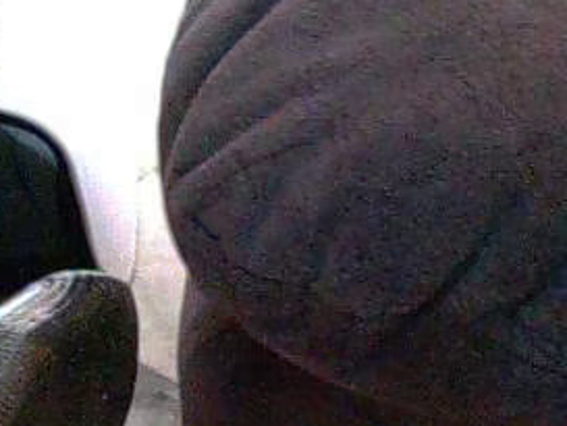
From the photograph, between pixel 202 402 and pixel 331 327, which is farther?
pixel 202 402

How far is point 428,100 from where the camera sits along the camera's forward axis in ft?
0.513

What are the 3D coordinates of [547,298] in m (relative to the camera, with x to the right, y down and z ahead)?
(0.050, 0.016, 0.157)

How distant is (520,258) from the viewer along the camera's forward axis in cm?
15.4

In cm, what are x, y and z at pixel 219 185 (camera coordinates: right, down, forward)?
(-1.3, -0.5, 17.8)

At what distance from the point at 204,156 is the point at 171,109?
1.12 inches

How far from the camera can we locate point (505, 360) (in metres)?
0.166

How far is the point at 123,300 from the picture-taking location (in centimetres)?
10.2

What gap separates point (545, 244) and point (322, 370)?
57mm

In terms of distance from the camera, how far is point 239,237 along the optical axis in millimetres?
174

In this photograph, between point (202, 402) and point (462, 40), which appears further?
point (202, 402)

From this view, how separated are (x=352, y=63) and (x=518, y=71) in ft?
0.104

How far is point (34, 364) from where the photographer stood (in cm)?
7.3

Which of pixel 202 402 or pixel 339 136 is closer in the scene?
pixel 339 136

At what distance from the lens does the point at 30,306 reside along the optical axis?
8.6 centimetres

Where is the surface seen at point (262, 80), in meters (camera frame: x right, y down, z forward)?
(-0.004, -0.027, 0.177)

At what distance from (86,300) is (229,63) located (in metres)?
0.107

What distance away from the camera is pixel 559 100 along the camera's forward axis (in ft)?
0.500

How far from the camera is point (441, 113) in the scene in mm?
155

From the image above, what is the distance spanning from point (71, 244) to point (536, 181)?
739 millimetres
